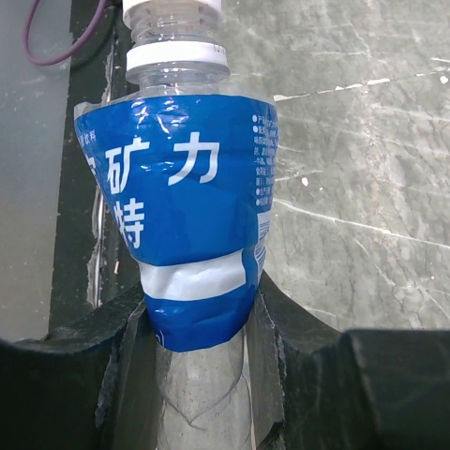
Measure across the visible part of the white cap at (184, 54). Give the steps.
Physical size: about 2.8 cm
Endpoints: (126, 56), (225, 53)
Size in pixels = sqrt((225 - 126)^2 + (56 - 53)^2) = 99 px
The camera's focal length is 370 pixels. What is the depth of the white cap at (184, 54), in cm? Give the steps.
Distance = focal length * physical size / size in pixels = 370 * 2.8 / 99 = 10.5 cm
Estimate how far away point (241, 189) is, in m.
0.093
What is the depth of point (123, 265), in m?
0.348
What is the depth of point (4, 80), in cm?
45.5
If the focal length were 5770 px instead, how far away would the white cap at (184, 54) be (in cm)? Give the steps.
Distance = focal length * physical size / size in pixels = 5770 * 2.8 / 99 = 163.2 cm
